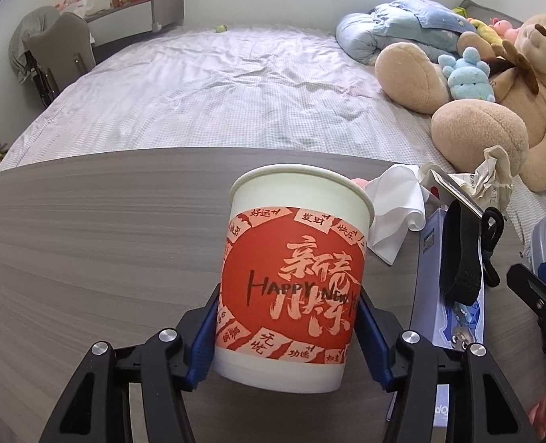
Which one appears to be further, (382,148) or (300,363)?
(382,148)

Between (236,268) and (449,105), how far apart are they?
1.734 ft

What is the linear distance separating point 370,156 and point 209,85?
0.419 meters

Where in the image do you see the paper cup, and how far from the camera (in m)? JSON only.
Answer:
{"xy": [293, 283], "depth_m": 0.078}

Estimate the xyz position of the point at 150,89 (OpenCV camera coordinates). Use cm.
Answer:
(-33.1, -35.2, 52.4)

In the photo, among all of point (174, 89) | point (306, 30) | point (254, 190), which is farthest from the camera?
point (306, 30)

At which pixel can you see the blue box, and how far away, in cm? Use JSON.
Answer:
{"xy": [433, 247], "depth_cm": 14.5}

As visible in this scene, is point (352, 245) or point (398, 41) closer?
point (352, 245)

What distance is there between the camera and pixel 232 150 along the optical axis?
22.3cm

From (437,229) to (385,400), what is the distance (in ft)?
0.402

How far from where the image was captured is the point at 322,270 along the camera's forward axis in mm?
81

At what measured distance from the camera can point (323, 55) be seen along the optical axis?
77.1 centimetres

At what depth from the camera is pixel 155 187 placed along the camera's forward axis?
0.194m

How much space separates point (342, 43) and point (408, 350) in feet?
3.984

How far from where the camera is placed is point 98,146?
14.85 inches

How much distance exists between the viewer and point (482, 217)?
13.0 cm

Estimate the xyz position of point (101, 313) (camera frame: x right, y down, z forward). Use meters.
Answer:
(-0.118, 0.061, 0.128)

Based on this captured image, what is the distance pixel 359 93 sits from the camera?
0.566 m

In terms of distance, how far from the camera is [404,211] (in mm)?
132
